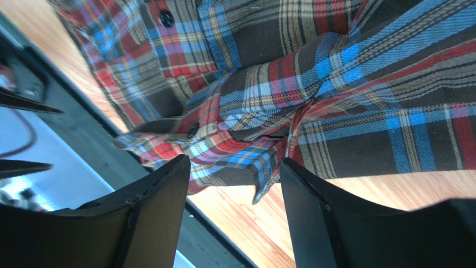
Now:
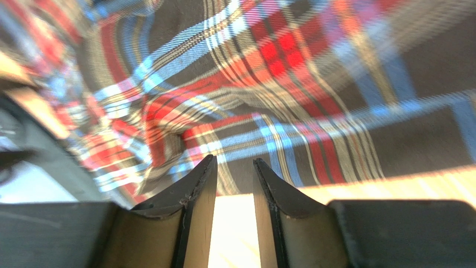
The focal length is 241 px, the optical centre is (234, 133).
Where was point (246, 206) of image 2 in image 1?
hidden
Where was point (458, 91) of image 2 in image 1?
out of view
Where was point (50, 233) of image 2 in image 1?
on the gripper
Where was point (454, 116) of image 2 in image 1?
out of view
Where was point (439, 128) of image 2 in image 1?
out of view
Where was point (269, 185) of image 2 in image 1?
on the gripper
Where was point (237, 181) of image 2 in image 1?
[331, 159]
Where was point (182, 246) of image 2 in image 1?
on the gripper
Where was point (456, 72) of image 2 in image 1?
out of view
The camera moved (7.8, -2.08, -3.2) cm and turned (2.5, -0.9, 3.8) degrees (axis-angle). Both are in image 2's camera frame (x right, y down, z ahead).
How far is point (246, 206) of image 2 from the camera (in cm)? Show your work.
In image 1: hidden, so can't triangulate
Depth ≈ 25.0 cm
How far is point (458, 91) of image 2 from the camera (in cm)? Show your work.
In image 1: out of view, so can't triangulate
Depth ≈ 12.8 cm
